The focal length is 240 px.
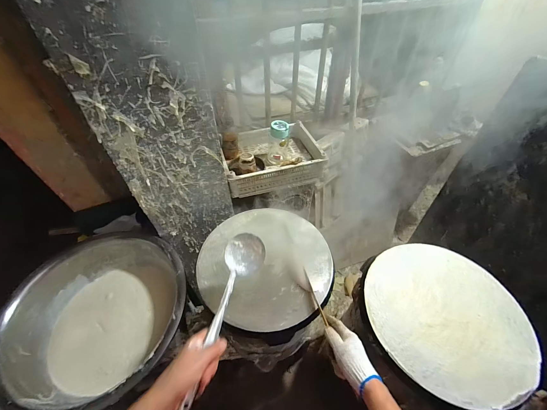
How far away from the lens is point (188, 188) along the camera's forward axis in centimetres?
76.5

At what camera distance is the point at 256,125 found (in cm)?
108.2

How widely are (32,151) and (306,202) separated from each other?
3.213ft

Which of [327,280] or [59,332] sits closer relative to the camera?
[327,280]

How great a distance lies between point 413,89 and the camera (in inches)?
47.28

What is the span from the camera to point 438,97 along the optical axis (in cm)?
113.8

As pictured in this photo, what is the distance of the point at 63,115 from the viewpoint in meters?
0.76

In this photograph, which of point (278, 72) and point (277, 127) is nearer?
point (277, 127)

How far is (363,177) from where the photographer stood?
1.43m

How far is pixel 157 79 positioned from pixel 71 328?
83.4 cm

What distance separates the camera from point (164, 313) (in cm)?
91.3

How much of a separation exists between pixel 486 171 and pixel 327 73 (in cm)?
77.1

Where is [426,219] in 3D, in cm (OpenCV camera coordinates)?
(85.8, 7.9, 136.9)

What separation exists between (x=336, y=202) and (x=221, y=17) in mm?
1089

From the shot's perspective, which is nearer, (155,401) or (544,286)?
(155,401)

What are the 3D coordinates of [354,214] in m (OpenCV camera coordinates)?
(0.505, 0.058, 1.525)

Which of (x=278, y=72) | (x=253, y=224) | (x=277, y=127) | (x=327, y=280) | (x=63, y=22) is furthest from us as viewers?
(x=278, y=72)

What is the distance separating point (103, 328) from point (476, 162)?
4.997 feet

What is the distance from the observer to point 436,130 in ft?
3.92

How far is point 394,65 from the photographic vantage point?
121.0cm

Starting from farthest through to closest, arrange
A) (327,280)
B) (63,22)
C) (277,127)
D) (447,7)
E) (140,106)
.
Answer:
(447,7) > (277,127) > (327,280) > (140,106) > (63,22)

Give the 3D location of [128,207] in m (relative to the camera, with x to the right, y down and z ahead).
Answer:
(-0.619, 0.009, 1.046)

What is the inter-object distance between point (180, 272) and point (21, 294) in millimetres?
471
